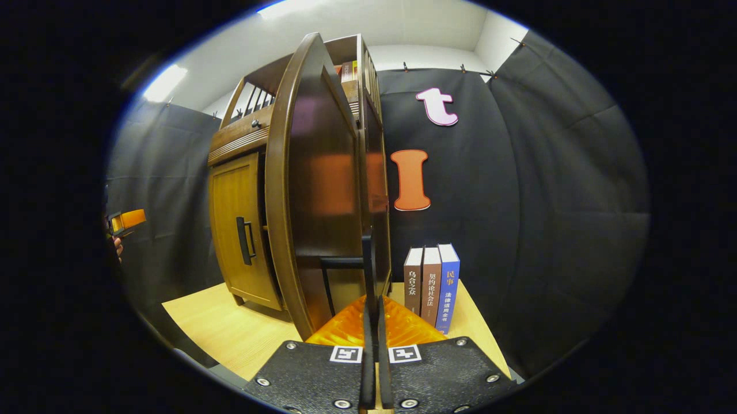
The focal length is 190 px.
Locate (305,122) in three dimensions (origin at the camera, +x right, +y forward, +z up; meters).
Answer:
(-0.050, 0.121, 0.078)

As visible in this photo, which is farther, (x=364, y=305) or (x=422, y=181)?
(x=422, y=181)

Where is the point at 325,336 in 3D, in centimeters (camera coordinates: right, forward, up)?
(-2.4, 7.6, -7.7)

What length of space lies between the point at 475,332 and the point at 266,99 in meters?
1.532

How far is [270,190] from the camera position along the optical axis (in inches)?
4.08

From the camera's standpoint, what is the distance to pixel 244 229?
40.6cm

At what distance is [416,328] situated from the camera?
0.082m

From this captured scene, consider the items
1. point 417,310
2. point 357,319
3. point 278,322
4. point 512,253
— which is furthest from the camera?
point 512,253

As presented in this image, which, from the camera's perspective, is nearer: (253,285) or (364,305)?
(364,305)

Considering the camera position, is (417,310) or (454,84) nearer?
(417,310)

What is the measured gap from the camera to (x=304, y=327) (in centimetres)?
10.7

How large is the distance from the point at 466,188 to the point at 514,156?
360 millimetres

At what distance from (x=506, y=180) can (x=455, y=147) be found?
1.057ft

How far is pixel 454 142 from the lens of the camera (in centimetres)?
78.3

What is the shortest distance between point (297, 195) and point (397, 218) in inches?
29.72

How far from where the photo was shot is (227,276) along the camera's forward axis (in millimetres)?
492

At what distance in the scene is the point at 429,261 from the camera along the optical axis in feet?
1.260

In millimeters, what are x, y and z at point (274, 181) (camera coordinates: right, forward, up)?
(-60, 103, 21)

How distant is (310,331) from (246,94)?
206.1cm

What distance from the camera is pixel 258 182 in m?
0.433

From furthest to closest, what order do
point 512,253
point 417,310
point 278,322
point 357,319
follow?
point 512,253, point 278,322, point 417,310, point 357,319

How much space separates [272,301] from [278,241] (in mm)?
519

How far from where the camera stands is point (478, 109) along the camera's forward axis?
0.736 metres
